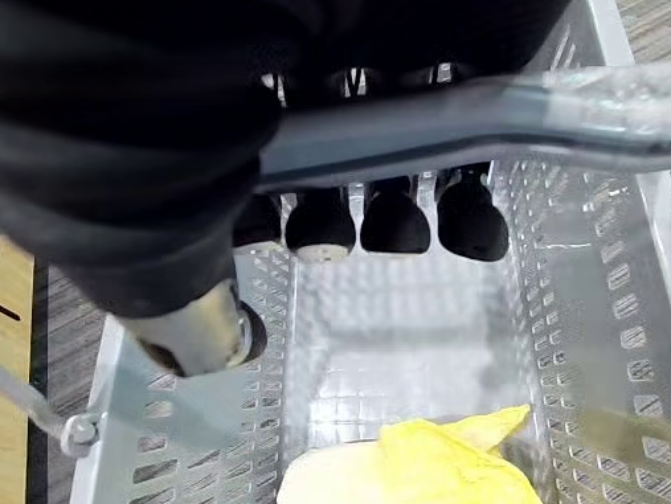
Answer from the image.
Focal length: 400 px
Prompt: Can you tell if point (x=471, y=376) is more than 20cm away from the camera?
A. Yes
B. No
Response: A.

